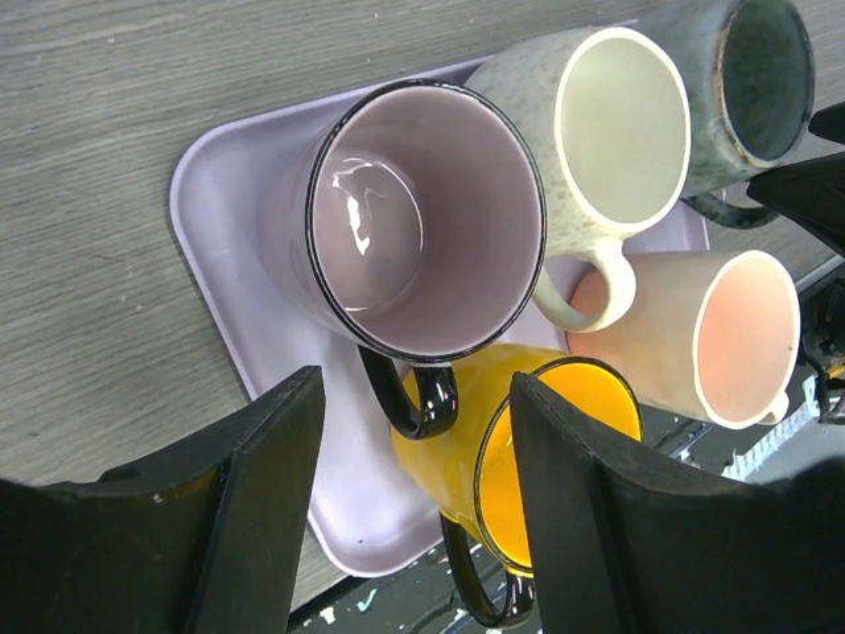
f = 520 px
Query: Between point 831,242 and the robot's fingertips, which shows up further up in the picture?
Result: Point 831,242 is further up in the picture.
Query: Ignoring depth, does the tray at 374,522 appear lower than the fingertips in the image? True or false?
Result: True.
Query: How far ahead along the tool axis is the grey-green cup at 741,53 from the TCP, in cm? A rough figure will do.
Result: 18 cm forward.
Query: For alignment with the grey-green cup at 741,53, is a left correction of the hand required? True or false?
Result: false
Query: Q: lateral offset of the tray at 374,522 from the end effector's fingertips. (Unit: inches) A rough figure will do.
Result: That's 1 in to the left.
